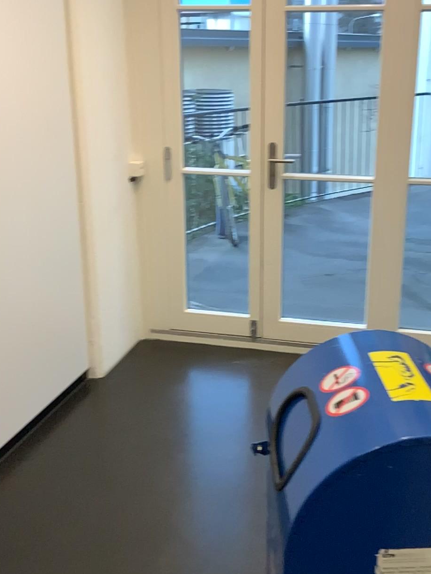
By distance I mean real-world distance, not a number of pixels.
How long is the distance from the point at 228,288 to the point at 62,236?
47.1 inches

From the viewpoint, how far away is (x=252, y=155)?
146 inches

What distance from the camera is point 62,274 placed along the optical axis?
3.36 m

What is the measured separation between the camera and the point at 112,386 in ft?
11.8

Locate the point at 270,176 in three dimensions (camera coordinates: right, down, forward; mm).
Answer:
(274, -554, 3716)

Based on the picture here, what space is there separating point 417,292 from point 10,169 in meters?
2.61

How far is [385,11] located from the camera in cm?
334

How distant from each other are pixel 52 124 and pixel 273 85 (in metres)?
1.09

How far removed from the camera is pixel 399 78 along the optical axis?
3342 mm

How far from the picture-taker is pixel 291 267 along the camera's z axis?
4577 millimetres

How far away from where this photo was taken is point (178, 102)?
3857 mm

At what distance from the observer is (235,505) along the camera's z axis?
264 centimetres

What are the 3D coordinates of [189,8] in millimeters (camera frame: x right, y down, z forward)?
(-130, -1407, 3756)

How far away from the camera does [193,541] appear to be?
96.8 inches

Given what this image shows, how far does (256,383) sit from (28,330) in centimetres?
112

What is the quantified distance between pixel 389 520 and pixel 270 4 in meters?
2.97

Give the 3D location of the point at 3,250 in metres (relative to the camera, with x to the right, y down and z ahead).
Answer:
(-0.80, -0.14, 2.86)

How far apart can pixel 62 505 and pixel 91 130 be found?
1664mm
